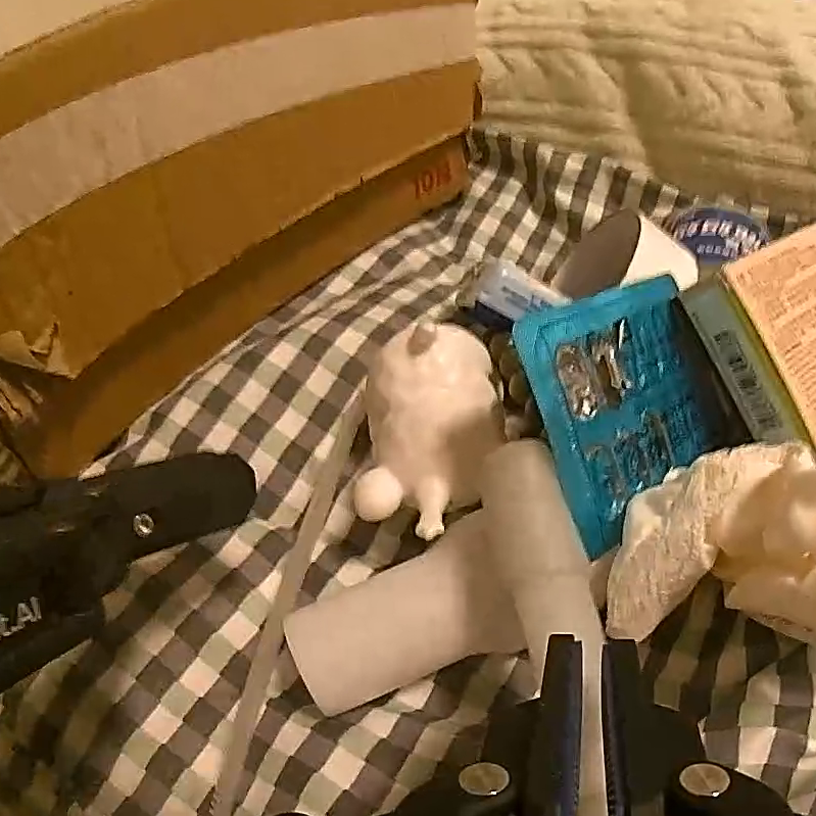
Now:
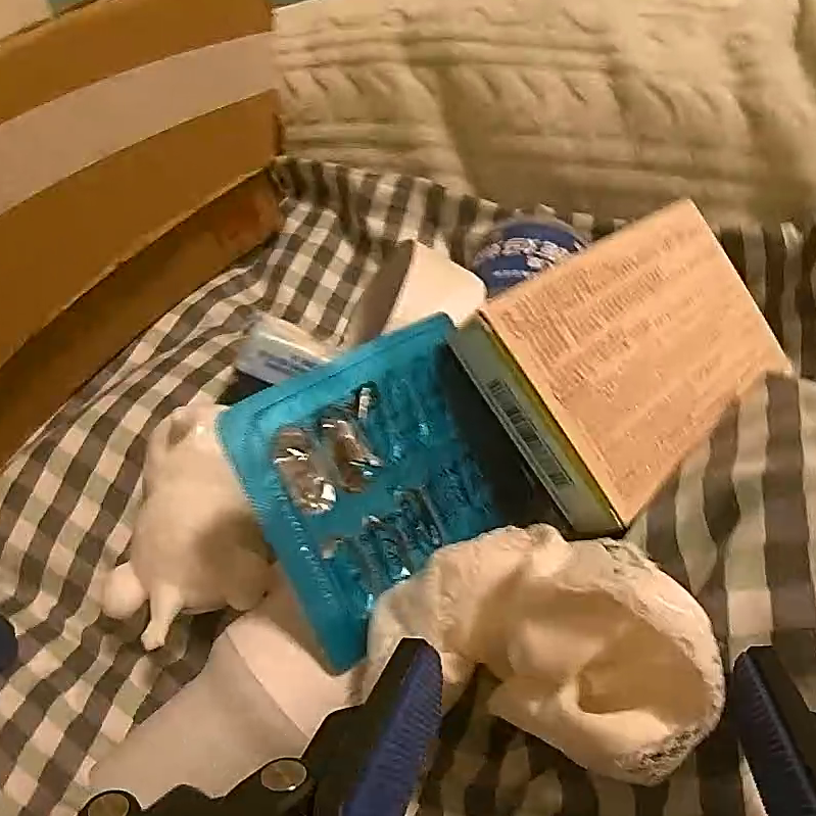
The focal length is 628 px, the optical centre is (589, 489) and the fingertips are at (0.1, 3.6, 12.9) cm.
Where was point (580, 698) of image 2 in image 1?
out of view
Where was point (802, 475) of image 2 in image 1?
out of view
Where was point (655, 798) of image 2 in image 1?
out of view
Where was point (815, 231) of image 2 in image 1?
out of view
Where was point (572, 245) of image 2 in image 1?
[757, 232]
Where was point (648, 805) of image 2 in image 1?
out of view
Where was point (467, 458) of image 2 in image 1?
[689, 398]
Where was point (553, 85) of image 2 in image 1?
[733, 89]
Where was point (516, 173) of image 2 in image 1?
[697, 164]
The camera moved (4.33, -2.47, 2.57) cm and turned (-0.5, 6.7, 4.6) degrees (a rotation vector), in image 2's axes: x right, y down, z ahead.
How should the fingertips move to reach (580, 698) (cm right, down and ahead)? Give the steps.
Match in image 1: out of view, so can't triangulate
Depth ≈ 11.5 cm
Right of the camera ≈ -0.2 cm
Down from the camera ≈ 4.0 cm
From the fingertips = (right, down, depth) − fingertips = (-0.2, 4.0, 11.5) − (0.1, 3.6, 12.9) = (-0.3, 0.4, -1.4) cm
If I closed now, would that point be between the fingertips? yes
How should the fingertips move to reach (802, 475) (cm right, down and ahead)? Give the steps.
Match in image 1: out of view, so can't triangulate
Depth ≈ 14.6 cm
Right of the camera ≈ 5.2 cm
Down from the camera ≈ -0.3 cm
From the fingertips = (right, down, depth) − fingertips = (5.2, -0.3, 14.6) − (0.1, 3.6, 12.9) = (5.1, -3.9, 1.7) cm
If I closed now, would that point be between the fingertips? no
